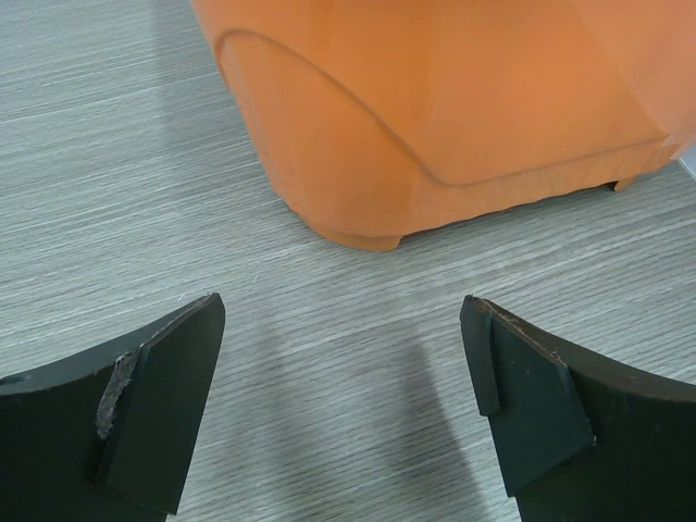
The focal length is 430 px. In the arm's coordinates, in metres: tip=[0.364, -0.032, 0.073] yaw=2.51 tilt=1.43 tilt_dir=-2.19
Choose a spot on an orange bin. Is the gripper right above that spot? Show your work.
Orange bin: at (402, 116)
Where the gripper would land: (350, 365)
Error right in the image ≈ 0.021 m
Error up in the image ≈ 0.042 m
Image right, in the arm's axes = (cos(yaw), sin(yaw)) = (cos(2.51), sin(2.51)) = (-0.807, 0.590)
Image up, in the arm's axes = (-sin(yaw), cos(yaw)) = (-0.590, -0.807)
Move = error right × image right + error up × image up = 0.021 × (-0.807, 0.590) + 0.042 × (-0.590, -0.807) = (-0.042, -0.022) m
New position = tip + move = (0.364, -0.032) + (-0.042, -0.022) = (0.322, -0.054) m
Distance to move = √((-0.042)² + (-0.022)²) = 0.047 m
Lined up (within 0.02 m)? 0.047 ≥ 0.02, so no
